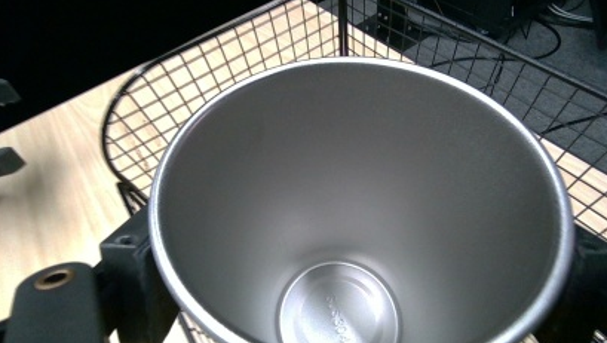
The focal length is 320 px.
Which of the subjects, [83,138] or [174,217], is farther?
[83,138]

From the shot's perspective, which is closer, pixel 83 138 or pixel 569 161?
pixel 569 161

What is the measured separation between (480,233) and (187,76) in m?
0.442

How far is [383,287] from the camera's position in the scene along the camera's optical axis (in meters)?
0.127

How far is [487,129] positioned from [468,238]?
0.098 feet

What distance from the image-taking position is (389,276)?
0.125 m

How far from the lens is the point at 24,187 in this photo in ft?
1.181

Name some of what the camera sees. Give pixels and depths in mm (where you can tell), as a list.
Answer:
- cup [362,216]: 122 mm
- basket [215,74]

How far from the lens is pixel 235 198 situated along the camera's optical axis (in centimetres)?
9.4

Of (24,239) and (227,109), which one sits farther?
(24,239)

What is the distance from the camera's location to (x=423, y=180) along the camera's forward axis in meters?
0.099

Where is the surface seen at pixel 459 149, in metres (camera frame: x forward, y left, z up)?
(0.085, -0.041, 0.006)

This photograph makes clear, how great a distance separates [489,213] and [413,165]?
0.089 feet

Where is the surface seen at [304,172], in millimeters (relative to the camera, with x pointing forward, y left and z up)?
(111, -1, -1)

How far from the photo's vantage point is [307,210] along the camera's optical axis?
12.1 centimetres

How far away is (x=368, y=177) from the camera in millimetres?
112

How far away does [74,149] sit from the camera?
386 mm

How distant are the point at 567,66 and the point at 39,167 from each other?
182.8 cm
